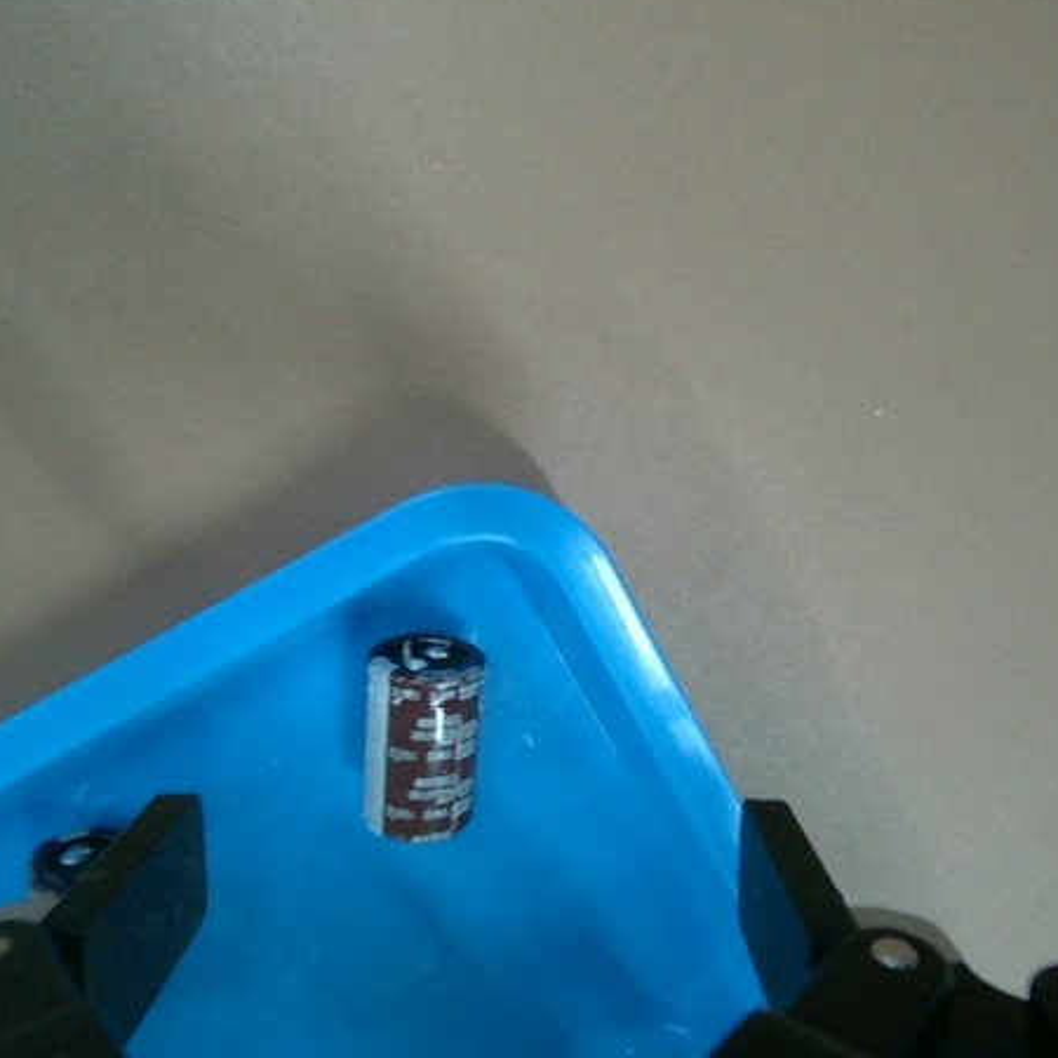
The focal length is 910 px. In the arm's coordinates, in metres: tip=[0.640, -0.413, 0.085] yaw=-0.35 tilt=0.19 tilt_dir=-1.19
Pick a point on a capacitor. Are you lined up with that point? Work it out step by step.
Capacitor: at (424, 737)
Spot straight below the gripper: (456, 706)
Error right in the image ≈ -0.008 m
Error up in the image ≈ -0.007 m
Image right, in the arm's axes = (cos(yaw), sin(yaw)) = (cos(-0.35), sin(-0.35)) = (0.939, -0.343)
Image up, in the arm's axes = (-sin(yaw), cos(yaw)) = (0.343, 0.939)
Move = error right × image right + error up × image up = -0.008 × (0.939, -0.343) + (-0.007) × (0.343, 0.939) = (-0.010, -0.004) m
Goal = tip + move = (0.640, -0.413) + (-0.010, -0.004) = (0.630, -0.417) m
Length of the move = √((-0.010)² + (-0.004)²) = 0.011 m
Lined up (within 0.02 m)? 0.011 < 0.02, so yes
